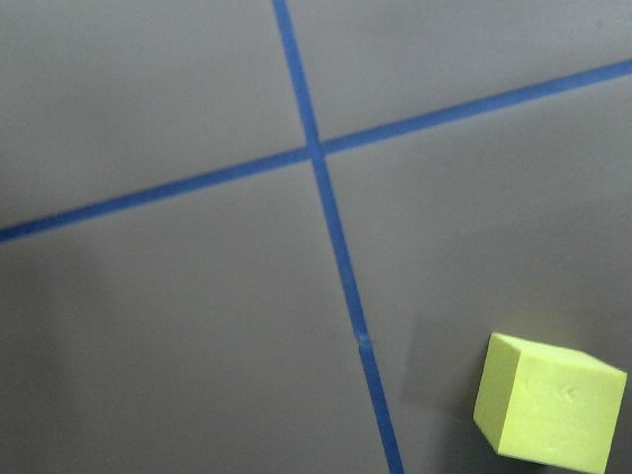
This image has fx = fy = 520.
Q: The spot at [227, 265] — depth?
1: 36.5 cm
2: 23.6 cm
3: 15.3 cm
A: 1
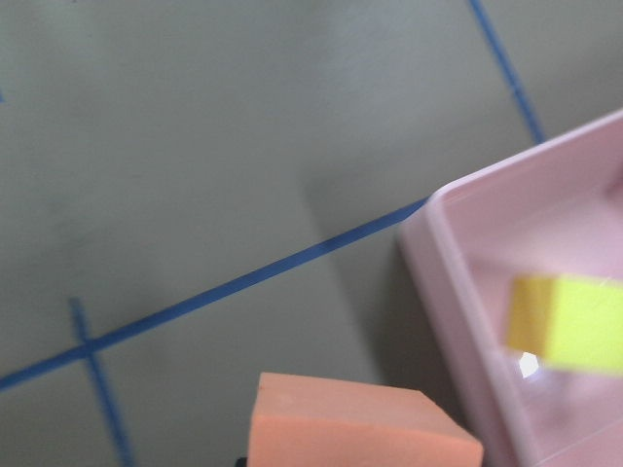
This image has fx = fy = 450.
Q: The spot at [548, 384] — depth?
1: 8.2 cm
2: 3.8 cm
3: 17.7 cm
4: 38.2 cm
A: 4
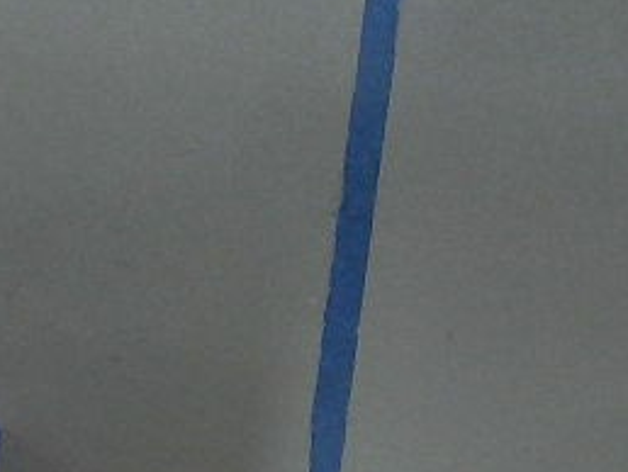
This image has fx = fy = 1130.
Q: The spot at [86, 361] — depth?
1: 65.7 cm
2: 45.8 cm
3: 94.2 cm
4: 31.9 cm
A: 4
